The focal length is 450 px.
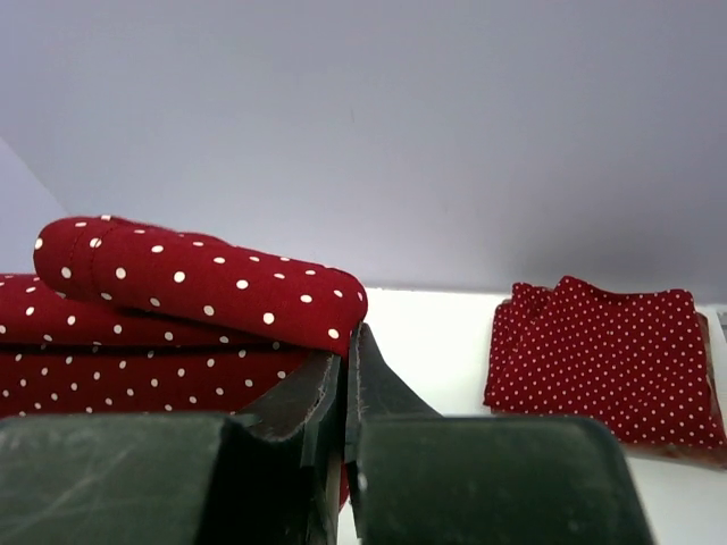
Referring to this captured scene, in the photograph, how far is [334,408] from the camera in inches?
3.17

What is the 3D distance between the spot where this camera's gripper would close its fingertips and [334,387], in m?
0.056

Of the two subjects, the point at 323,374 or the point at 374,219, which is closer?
the point at 323,374

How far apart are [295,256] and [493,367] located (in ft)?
1.313

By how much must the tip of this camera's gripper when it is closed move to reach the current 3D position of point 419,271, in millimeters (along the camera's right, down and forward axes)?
(95, -26, 606)

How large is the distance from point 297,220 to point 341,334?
63.6 cm

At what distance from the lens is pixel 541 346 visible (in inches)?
21.90

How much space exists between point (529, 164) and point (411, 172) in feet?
0.502

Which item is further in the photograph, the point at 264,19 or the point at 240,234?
the point at 240,234

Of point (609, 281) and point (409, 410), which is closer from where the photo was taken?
point (409, 410)

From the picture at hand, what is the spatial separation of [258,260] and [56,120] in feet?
2.613

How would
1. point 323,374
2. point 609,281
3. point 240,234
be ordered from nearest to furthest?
point 323,374
point 609,281
point 240,234

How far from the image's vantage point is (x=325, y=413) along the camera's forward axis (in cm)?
7.8

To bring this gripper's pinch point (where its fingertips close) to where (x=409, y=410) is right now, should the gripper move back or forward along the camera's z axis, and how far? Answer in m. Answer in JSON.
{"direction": "back", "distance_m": 0.071}

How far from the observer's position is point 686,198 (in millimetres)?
538

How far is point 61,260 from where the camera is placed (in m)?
0.128

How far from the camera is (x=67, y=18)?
0.581 metres

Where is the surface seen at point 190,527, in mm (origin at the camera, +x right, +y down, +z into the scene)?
(-12, 17, 29)

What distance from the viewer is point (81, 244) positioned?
5.03 inches

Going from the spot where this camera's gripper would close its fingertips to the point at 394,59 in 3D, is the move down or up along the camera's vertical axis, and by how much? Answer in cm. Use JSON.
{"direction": "up", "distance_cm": 26.7}

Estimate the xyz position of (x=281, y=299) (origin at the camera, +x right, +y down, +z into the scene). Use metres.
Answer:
(-0.023, 0.006, 0.124)

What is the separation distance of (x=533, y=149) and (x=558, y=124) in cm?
4.1

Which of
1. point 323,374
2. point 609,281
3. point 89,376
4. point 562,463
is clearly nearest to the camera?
point 562,463

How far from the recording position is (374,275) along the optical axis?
790 millimetres

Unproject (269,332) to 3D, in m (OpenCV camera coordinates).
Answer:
(-0.027, 0.016, 0.126)

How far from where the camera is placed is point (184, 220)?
0.822 meters

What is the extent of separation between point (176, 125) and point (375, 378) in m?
0.682
